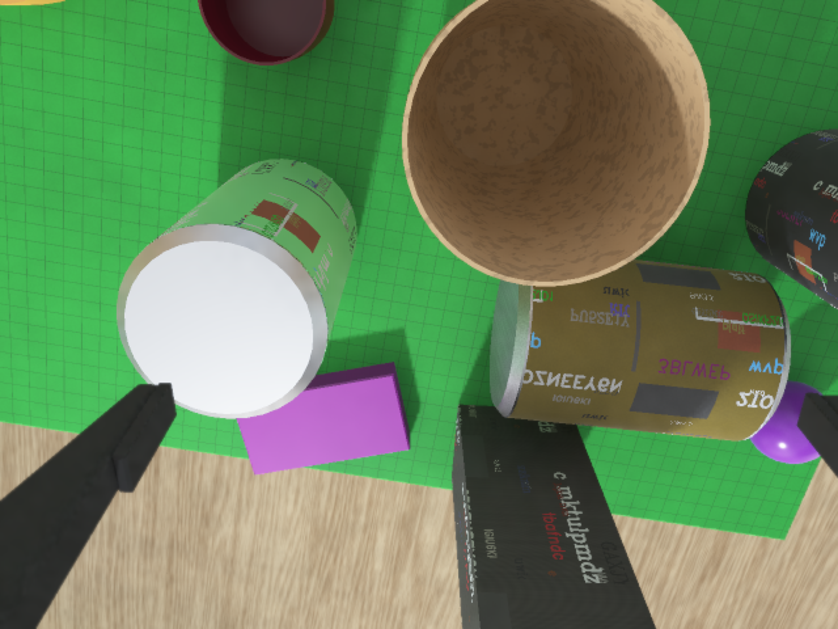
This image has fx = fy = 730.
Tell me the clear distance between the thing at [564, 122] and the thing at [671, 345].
21 mm
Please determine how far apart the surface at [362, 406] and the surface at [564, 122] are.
163 mm
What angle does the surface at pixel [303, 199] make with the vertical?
0 deg
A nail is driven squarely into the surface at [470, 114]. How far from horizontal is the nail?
90 deg
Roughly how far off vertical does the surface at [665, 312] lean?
45 deg
